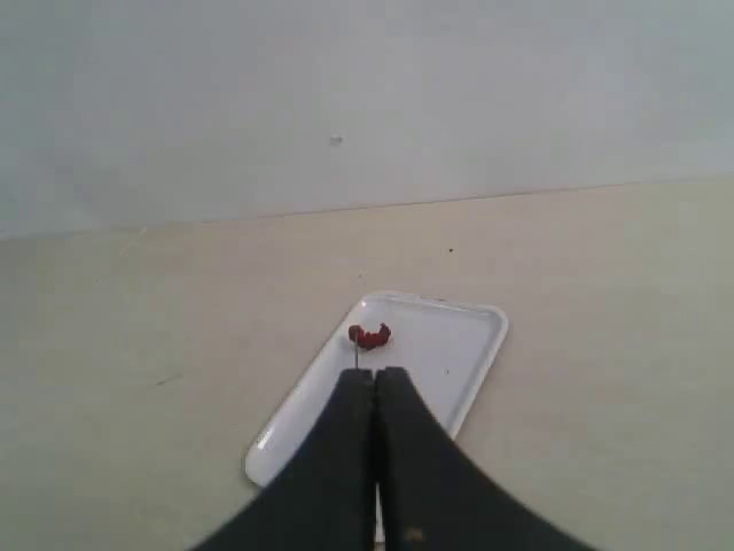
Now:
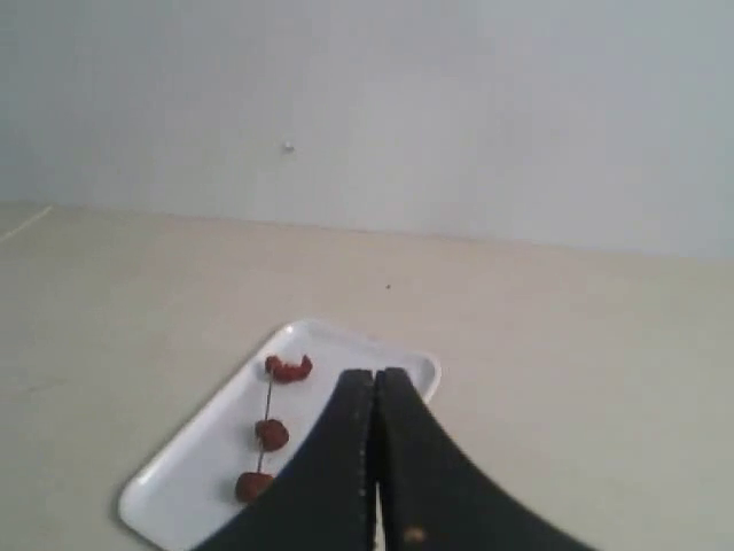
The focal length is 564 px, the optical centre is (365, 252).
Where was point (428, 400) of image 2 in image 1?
[496, 348]
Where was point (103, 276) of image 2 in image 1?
[201, 280]
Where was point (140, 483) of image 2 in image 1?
[259, 447]
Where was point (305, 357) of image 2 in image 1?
[383, 325]
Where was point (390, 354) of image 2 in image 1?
[459, 311]
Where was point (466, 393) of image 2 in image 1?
[532, 336]
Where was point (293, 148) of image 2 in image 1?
[340, 139]
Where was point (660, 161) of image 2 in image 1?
[701, 81]
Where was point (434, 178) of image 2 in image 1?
[479, 139]
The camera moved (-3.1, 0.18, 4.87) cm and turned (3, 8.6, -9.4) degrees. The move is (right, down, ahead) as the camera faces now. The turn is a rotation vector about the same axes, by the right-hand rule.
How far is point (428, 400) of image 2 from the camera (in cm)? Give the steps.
Same point in image 1: (496, 348)
Lens distortion: small
Without the rotation = (496, 348) rotated by (-3, -8.6, 9.4) degrees = (391, 389)
Shift in x = 391 − 428 = -37 px
Pixels from centre = 391 − 365 = 26 px
Depth = (focal length × move right − pixels from centre × move ahead) / shift = (564 × (-3.1) − 26 × 4.87) / (-37) = (-1748.4 − 126.62) / (-37) = -1875.02 / (-37) = 50.7 cm
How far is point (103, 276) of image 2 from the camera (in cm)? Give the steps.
Same point in image 1: (201, 280)
Lens distortion: small
Without the rotation = (201, 280) rotated by (-3, -8.6, 9.4) degrees = (99, 276)
Shift in x = 99 − 103 = -4 px, too small to triangulate
Estimated depth ≈ 78.3 cm
